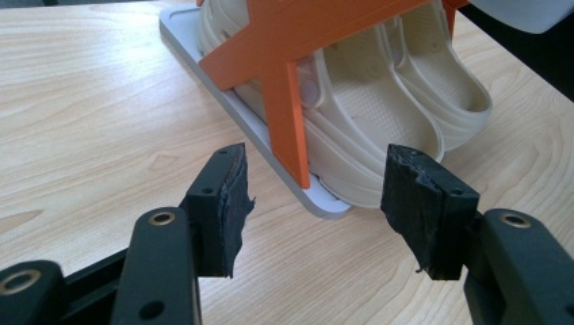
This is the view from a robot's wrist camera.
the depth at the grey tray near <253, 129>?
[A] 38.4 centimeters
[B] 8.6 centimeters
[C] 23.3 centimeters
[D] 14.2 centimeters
[C]
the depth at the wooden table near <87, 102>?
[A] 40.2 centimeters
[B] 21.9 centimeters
[B]
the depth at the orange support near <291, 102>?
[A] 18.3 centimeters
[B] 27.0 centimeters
[A]
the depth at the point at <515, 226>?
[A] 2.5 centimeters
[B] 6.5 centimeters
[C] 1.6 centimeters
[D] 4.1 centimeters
[B]
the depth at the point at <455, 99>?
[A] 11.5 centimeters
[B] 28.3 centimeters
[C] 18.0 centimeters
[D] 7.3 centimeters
[B]
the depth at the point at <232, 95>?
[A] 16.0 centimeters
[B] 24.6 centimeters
[B]
